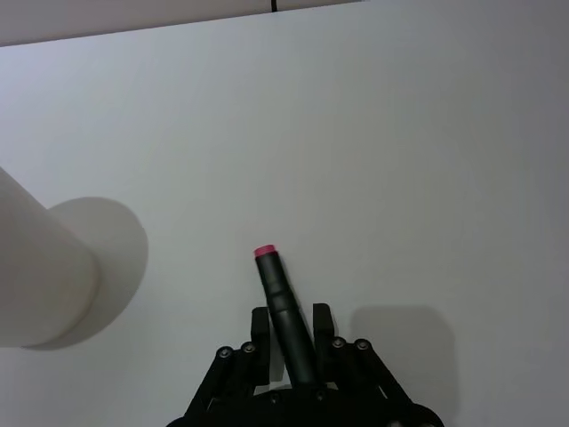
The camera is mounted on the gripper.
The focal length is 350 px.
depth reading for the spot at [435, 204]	232 mm.
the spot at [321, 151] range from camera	255 mm.
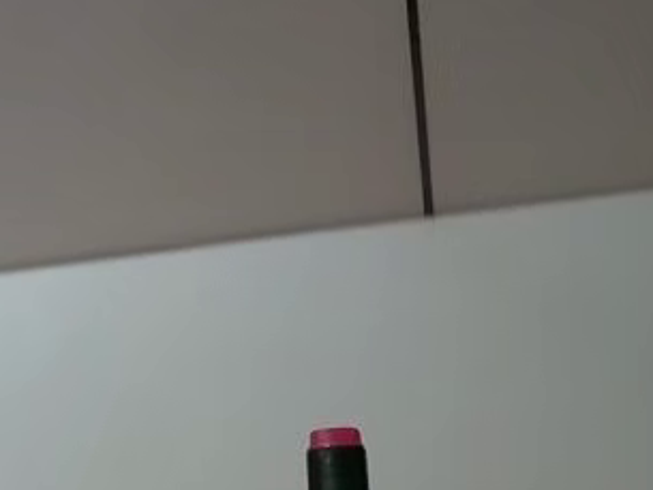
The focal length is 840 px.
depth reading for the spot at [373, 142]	441 mm.
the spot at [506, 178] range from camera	459 mm.
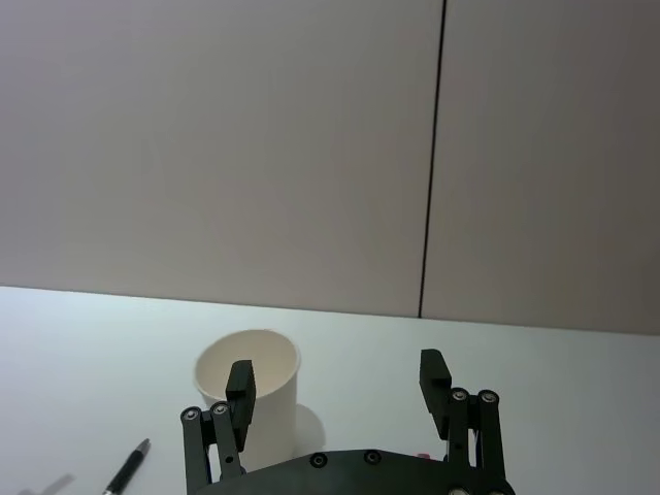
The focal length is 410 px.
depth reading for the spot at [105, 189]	625 mm.
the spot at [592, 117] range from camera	466 mm.
